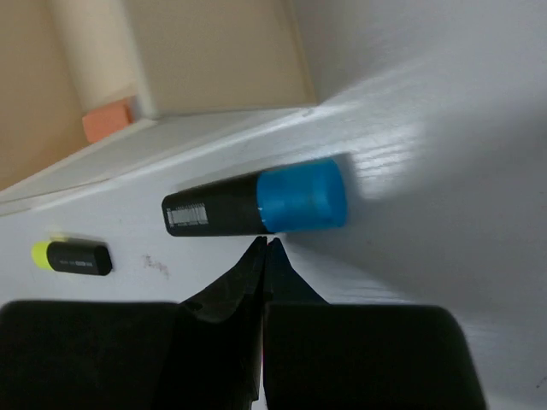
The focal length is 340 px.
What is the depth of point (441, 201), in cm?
11.4
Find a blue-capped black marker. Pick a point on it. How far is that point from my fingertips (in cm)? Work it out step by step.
Where the fingertips would meet: pixel (267, 245), depth ≈ 14.9 cm
Blue-capped black marker: pixel (301, 196), depth ≈ 12.9 cm
Forward = object depth - fingertip depth = 12.9 - 14.9 = -2.0 cm
Right of the fingertips ≈ 1.4 cm
Down from the fingertips ≈ -2.1 cm
Straight-line distance = √(forward² + right² + down²) = √((-2.0)² + 1.4² + (-2.1)²) = 3.2 cm
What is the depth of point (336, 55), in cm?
12.1
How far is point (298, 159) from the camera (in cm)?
14.1
